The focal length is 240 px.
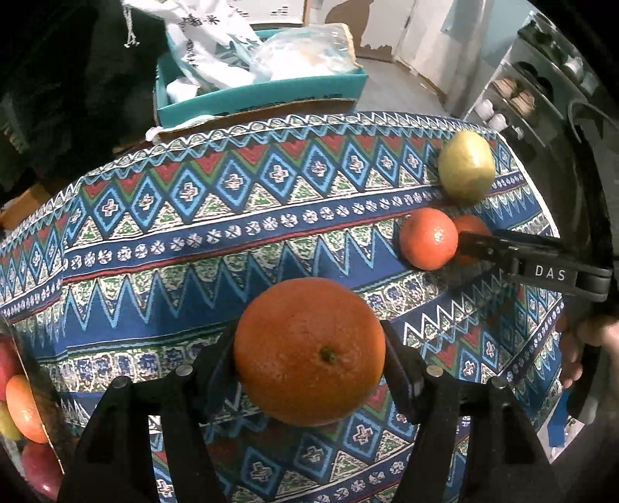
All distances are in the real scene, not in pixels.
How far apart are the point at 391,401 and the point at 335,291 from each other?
4.37 inches

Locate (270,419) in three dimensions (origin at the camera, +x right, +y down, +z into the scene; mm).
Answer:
(-23, 99, 123)

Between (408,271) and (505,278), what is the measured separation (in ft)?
0.453

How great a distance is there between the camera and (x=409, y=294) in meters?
0.174

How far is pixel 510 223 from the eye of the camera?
224mm

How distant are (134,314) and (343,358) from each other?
0.432ft

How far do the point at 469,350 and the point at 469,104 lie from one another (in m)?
1.325

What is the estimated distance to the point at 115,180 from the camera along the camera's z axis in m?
0.141

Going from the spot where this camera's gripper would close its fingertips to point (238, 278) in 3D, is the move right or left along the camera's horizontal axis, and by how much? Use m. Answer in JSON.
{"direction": "left", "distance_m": 0.046}

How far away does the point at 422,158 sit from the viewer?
22.1 centimetres

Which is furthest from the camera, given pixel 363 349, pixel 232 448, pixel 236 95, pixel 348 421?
pixel 236 95

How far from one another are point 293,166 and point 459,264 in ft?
0.577

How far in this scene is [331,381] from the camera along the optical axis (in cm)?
7.2

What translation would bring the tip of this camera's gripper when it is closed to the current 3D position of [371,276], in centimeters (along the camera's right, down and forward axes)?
(4.8, -2.3, 4.4)

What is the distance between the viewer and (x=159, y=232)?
146 millimetres

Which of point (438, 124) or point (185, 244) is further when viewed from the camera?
point (438, 124)

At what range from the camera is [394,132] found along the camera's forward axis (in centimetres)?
21.3

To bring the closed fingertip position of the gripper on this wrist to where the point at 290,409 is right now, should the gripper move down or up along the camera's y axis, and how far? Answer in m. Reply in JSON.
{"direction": "down", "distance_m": 0.018}

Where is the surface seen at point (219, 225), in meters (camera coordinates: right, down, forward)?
(-0.063, -0.026, 0.162)

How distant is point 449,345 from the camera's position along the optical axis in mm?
163

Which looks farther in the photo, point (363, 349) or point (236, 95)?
point (236, 95)

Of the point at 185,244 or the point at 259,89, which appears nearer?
the point at 185,244

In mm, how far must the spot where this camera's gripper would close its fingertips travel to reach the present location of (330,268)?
52

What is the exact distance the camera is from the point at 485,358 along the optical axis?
0.522 ft

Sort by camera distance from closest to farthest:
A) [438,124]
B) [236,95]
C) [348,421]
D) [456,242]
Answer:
[348,421]
[456,242]
[438,124]
[236,95]

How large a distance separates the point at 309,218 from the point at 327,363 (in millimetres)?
125

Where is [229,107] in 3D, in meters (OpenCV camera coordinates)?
(-0.110, -0.217, 0.272)
